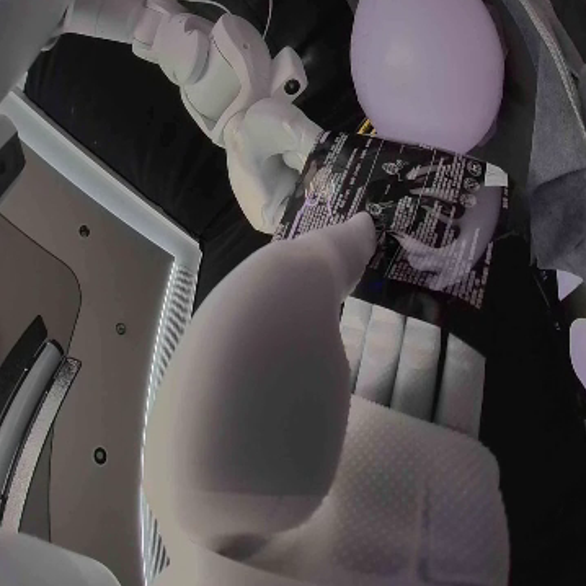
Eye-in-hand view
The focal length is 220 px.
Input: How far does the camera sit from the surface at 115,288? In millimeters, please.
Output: Estimated at 1124 millimeters.
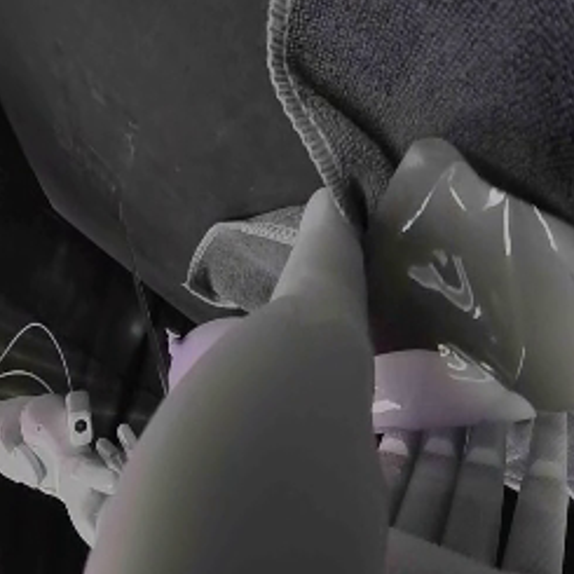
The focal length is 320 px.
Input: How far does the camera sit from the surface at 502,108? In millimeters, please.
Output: Estimated at 66 millimeters.
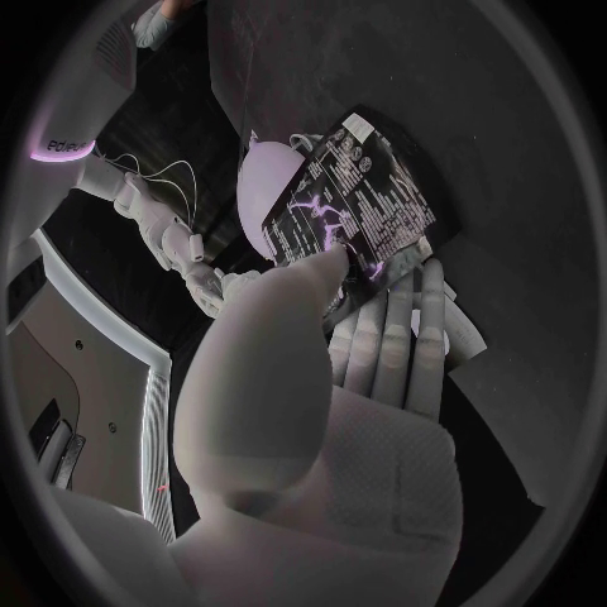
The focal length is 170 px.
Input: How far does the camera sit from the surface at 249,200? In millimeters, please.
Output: Estimated at 248 millimeters.
